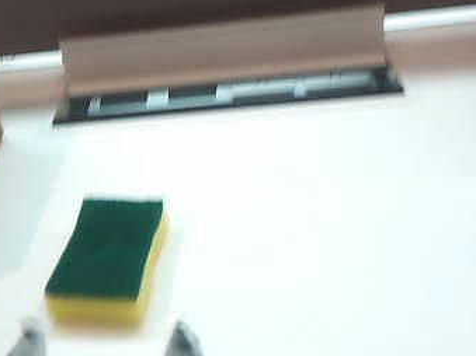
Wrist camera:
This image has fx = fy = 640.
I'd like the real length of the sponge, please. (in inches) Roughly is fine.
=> Roughly 4 inches at its longest.
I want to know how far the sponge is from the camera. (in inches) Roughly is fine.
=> Maybe 19 inches.
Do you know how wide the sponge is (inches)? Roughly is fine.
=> That'd be about 3 inches.
